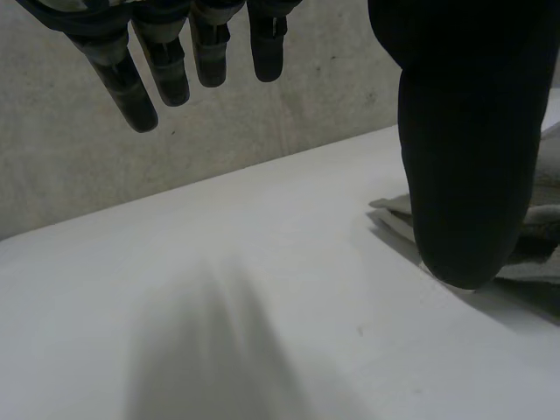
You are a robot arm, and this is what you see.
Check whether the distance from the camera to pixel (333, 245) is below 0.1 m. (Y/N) N
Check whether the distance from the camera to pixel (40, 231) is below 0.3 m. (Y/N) N
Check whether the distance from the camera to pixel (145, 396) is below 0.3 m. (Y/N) Y
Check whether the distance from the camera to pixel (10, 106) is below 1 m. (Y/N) Y
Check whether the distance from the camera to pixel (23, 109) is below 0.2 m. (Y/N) N
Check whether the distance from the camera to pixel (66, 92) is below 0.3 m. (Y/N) N
